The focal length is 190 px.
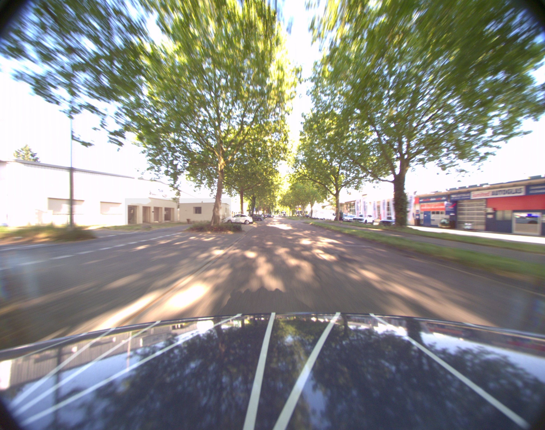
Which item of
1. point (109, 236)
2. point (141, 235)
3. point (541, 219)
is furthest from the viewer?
point (541, 219)

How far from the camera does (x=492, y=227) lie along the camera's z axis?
2153 cm

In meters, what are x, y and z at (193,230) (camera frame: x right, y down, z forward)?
(-6.04, 1.01, 14.42)

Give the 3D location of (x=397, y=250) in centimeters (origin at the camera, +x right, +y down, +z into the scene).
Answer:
(566, 152, 872)

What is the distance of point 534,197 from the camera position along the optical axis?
18.0 meters

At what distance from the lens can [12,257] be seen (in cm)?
641

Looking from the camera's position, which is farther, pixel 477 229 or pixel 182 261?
pixel 477 229

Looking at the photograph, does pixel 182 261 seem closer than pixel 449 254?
Yes

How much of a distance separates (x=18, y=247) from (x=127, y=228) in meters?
6.80

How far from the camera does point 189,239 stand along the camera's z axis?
39.0 ft

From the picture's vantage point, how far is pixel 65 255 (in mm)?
6870

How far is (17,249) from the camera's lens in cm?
751

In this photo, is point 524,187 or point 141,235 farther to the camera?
point 524,187

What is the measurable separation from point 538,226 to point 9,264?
1364 inches

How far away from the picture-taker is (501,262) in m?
6.54

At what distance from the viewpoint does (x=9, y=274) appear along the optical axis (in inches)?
189

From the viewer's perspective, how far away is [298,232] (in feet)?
66.5

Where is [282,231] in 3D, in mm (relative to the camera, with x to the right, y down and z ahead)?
(1040, 1723, 22279)

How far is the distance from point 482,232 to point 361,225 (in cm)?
1323

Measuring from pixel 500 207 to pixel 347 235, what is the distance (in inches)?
791

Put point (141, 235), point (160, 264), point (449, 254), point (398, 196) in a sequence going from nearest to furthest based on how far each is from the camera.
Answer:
point (160, 264) → point (449, 254) → point (141, 235) → point (398, 196)

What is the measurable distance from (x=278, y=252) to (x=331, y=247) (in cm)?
368

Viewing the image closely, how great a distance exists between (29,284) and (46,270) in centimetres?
123
